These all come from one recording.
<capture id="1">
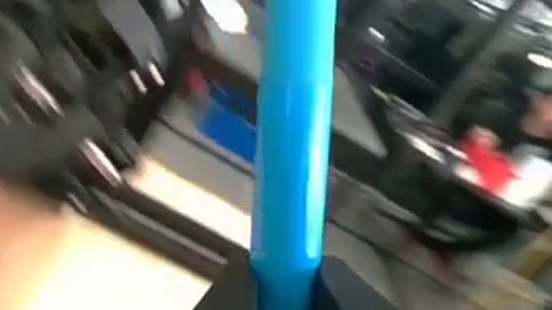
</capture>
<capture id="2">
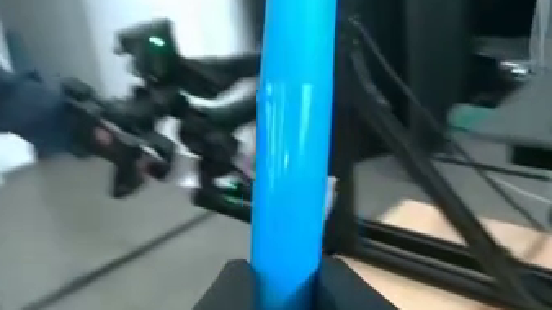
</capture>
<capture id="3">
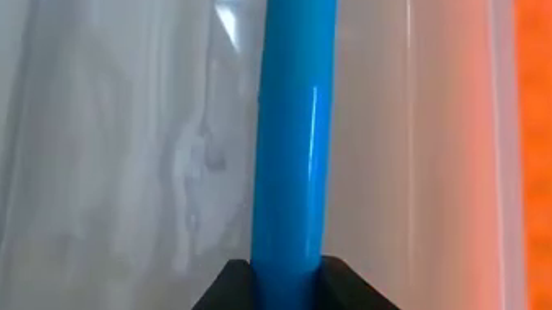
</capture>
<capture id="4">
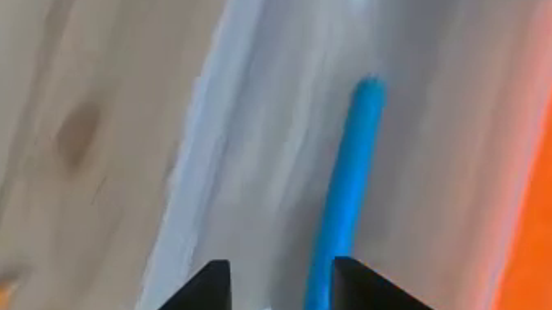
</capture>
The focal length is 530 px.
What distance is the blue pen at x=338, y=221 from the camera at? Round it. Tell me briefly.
Depth: 0.2 m.
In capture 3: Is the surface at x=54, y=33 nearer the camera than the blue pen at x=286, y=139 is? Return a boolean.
False
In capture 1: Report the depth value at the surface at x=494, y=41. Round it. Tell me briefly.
It's 3.4 m away.
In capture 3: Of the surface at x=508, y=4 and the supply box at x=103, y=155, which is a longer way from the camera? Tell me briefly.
The surface at x=508, y=4 is further away.
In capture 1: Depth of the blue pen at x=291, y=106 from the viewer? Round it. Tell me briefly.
0.1 m.
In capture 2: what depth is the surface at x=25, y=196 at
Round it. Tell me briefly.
Roughly 3.1 m.
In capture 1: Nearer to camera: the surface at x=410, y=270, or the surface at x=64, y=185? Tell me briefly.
The nearer one is the surface at x=64, y=185.
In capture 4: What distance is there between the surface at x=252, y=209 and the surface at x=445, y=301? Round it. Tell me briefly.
~0.1 m
